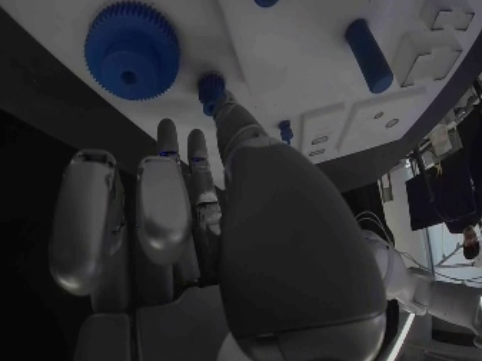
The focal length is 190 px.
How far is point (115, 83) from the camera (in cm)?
10.2
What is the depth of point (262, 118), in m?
0.201
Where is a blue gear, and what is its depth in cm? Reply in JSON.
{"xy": [130, 46], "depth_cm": 8.8}
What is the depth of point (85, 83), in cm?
12.5
